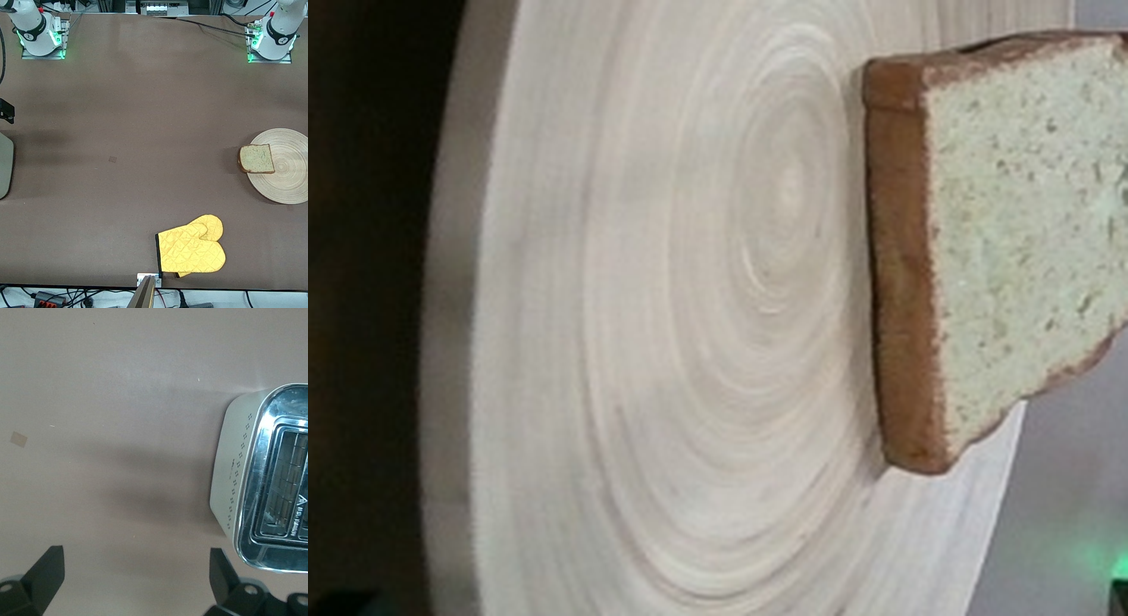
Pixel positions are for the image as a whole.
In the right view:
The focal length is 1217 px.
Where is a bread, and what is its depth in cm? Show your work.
Position in the image: (1026, 232)
Edge pixels: (1011, 36), (1021, 398)
Apparent span = sqrt((1021 - 1011)^2 + (398 - 36)^2) = 362 px
Physical span: about 10.8 cm
Distance = focal length * physical span / apparent span = 1217 * 10.8 / 362 = 36.3 cm
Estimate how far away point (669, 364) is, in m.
0.24
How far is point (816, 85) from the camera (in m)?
0.30
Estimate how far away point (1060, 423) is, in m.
0.66
